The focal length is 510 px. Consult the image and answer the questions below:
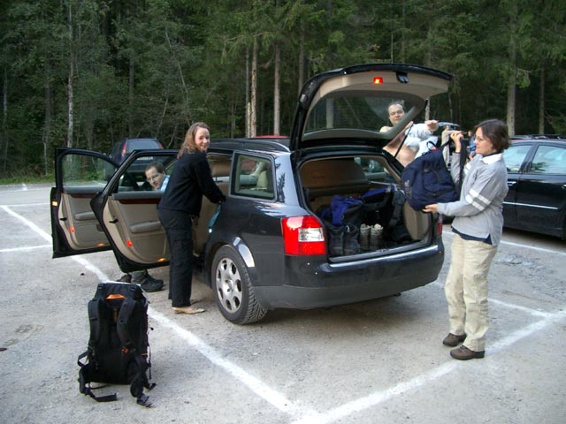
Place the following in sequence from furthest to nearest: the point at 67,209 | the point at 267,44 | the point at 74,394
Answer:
the point at 267,44
the point at 67,209
the point at 74,394

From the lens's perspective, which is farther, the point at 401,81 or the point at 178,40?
the point at 178,40

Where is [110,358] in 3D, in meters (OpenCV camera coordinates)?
(-1.16, 0.98, 3.39)

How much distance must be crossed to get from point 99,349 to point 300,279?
151 centimetres

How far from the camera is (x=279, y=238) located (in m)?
3.98

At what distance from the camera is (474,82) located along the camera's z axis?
24.8 metres

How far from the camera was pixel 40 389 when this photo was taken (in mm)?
3461

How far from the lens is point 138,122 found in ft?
83.5

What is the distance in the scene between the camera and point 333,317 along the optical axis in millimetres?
4777

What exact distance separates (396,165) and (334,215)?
36.7 inches

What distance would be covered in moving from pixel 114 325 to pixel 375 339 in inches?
83.7

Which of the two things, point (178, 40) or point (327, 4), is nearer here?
point (327, 4)

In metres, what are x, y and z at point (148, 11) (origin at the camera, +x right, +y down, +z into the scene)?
(-6.42, -9.57, 24.08)

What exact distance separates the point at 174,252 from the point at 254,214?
3.23 feet

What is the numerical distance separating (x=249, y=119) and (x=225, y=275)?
18208mm

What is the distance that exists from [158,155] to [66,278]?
2015 millimetres

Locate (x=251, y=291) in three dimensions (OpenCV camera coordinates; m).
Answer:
(-0.26, 0.67, 4.26)

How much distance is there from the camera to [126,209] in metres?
5.19

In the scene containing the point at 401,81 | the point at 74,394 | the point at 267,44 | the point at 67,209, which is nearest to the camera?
the point at 74,394

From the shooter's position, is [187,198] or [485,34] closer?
[187,198]

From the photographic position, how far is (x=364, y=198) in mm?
5078

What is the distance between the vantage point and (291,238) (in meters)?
3.92

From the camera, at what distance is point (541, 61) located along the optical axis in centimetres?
2191
